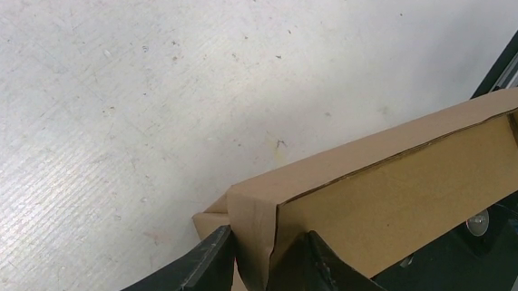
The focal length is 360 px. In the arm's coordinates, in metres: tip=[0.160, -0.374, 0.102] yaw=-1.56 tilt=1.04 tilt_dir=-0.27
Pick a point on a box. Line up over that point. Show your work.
Box: pixel (399, 188)
Spot straight below the gripper: (267, 237)
Offset right in the image: about 0.062 m
Offset up in the image: about 0.022 m
Image right, in the arm's axes = (cos(yaw), sin(yaw)) = (cos(-1.56), sin(-1.56)) = (0.011, -1.000)
Image up, in the arm's axes = (-sin(yaw), cos(yaw)) = (1.000, 0.011)
Move = offset right * image right + offset up * image up = 0.062 * (0.011, -1.000) + 0.022 * (1.000, 0.011) = (0.023, -0.062) m
New position = tip + move = (0.160, -0.374) + (0.023, -0.062) = (0.183, -0.436) m
Length of the move = sqrt(0.023^2 + (-0.062)^2) = 0.066 m
Lined up to begin with (within 0.02 m)? 0.066 >= 0.02, so no
